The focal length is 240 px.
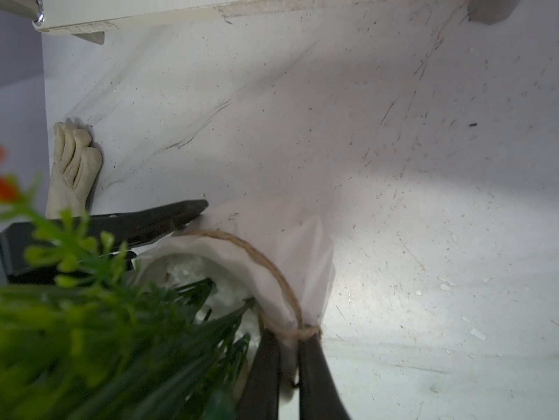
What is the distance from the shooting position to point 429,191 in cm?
17.1

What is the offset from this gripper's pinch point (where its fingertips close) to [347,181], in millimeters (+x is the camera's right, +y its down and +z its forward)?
(55, -72, 103)

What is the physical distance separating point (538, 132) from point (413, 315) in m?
0.142

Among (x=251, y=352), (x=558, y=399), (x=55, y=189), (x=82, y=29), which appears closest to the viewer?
(x=251, y=352)

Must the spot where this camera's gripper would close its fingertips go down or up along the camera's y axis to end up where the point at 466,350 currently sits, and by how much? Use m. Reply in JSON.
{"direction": "down", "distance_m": 0.049}

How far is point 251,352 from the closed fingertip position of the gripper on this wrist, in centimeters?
3.2

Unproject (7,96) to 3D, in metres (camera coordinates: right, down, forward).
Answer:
(-0.506, -0.197, 0.449)

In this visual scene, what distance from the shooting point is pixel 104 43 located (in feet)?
1.125

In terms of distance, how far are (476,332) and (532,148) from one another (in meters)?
0.122

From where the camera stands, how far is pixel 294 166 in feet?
0.726

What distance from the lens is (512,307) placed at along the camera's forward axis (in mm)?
156

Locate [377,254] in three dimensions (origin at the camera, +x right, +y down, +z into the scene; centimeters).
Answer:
(8.3, 3.5, 19.5)

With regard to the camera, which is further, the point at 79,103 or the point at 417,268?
the point at 79,103

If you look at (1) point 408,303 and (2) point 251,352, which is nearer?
(2) point 251,352

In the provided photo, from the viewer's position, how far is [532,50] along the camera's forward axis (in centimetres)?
13.5

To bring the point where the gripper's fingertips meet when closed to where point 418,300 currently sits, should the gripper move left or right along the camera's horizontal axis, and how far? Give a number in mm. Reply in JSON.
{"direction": "right", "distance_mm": 107}

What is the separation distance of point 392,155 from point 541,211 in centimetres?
9.5

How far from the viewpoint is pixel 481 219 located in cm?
15.8

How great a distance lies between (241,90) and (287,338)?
0.223 metres

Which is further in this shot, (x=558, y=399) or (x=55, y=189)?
(x=55, y=189)

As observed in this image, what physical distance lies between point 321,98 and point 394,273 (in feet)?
0.494

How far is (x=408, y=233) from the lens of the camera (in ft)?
0.595

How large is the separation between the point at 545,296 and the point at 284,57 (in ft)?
0.839

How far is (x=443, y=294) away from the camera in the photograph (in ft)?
0.575

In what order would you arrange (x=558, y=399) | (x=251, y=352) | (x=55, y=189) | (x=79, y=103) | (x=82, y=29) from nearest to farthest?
(x=251, y=352) < (x=558, y=399) < (x=82, y=29) < (x=79, y=103) < (x=55, y=189)

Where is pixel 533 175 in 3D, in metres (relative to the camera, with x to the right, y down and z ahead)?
(0.160, -0.020, 0.142)

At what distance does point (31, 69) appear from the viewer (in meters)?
0.457
